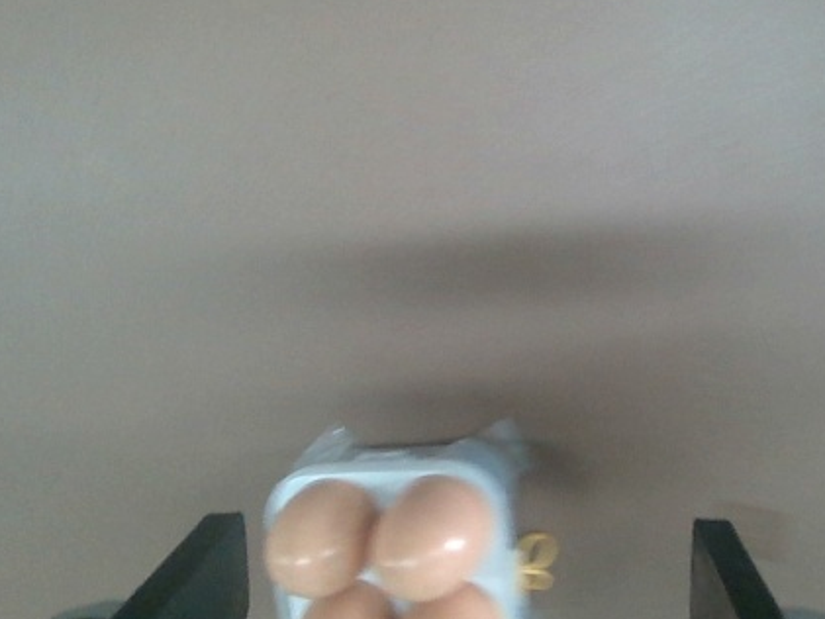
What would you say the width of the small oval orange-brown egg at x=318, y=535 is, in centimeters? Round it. About 4 centimeters
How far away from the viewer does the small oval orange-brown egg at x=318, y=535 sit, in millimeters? About 285 millimeters
